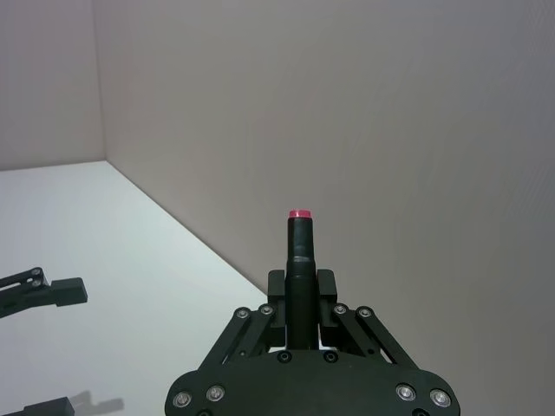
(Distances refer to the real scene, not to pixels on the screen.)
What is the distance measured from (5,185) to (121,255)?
0.353 meters

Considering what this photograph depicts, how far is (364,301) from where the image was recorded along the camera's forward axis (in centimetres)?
33.8

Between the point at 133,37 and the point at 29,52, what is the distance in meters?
0.243

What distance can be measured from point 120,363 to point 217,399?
279mm

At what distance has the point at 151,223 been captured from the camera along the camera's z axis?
58.1 cm

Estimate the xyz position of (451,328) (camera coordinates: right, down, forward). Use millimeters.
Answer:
(142, 100, 278)

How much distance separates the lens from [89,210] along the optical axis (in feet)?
1.951

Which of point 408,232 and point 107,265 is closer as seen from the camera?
point 408,232

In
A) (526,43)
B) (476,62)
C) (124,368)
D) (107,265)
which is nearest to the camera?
(526,43)

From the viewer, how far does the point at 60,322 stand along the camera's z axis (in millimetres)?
363

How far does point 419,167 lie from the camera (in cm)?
27.0

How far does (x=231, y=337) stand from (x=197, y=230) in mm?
442

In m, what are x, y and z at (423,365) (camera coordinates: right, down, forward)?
(0.130, 0.142, 0.304)

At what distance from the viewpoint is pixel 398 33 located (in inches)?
10.26

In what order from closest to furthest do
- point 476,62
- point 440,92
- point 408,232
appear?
point 476,62
point 440,92
point 408,232

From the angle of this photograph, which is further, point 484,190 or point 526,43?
point 484,190

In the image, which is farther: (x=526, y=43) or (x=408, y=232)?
(x=408, y=232)

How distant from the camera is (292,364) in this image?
112mm

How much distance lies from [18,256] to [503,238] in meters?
0.554

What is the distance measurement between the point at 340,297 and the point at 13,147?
74.6 centimetres

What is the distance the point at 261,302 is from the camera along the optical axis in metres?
0.439

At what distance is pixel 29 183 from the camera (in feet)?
2.180

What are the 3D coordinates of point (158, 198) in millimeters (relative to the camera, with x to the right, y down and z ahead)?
(-231, -19, 650)
